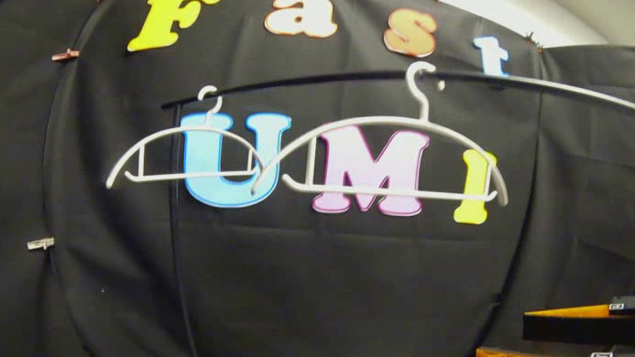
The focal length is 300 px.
Judge whether point <248, 224> lies more than 200 centimeters away from the camera. (Y/N) N
So is point <236, 297> further from the camera than 50 centimeters, would you say? (Y/N) Y
What's the depth to the dark rail at <521, 81>? That's 25.9 centimeters.
How much further from the lens than point <89, 181> is point <517, 241>? Roughly 15.1 centimeters.
Work out how far point <339, 307> is from the camera's viewpoint. The camera is 85.3 centimeters from point <339, 307>.
